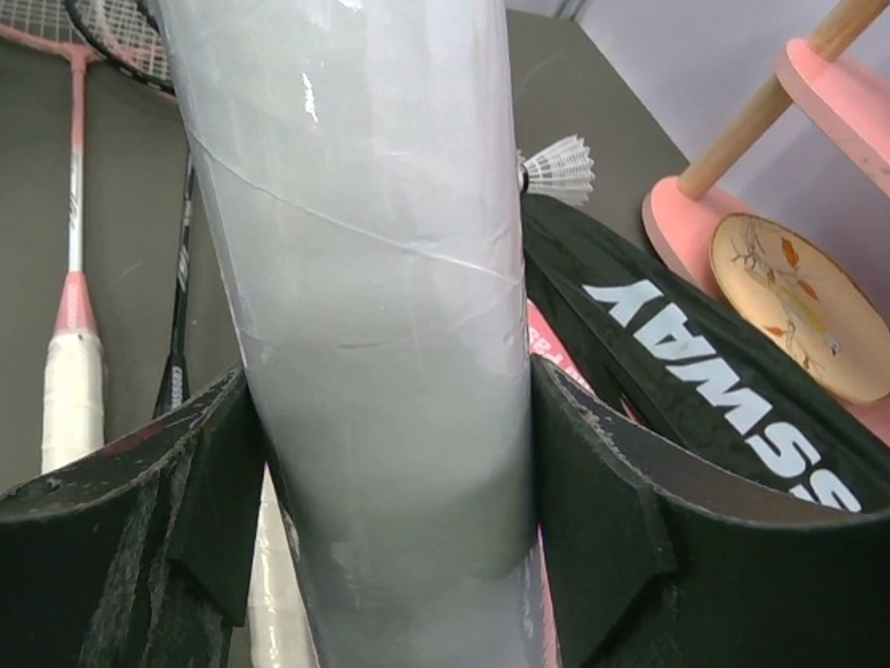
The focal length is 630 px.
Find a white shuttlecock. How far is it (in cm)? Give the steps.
Location: (557, 172)
Edge pixels: (557, 143), (557, 197)
Apparent size = 197 - 143 = 54 px
Physical size ≈ 5.0 cm
Distance from the camera = focal length · physical size / apparent size = 630 · 5.0 / 54 = 58.3 cm
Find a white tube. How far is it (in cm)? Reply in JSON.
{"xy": [336, 26], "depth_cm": 8.4}
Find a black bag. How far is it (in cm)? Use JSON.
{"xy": [665, 351], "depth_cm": 46.6}
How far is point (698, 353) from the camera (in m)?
0.47
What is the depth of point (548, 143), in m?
0.64
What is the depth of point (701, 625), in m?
0.06
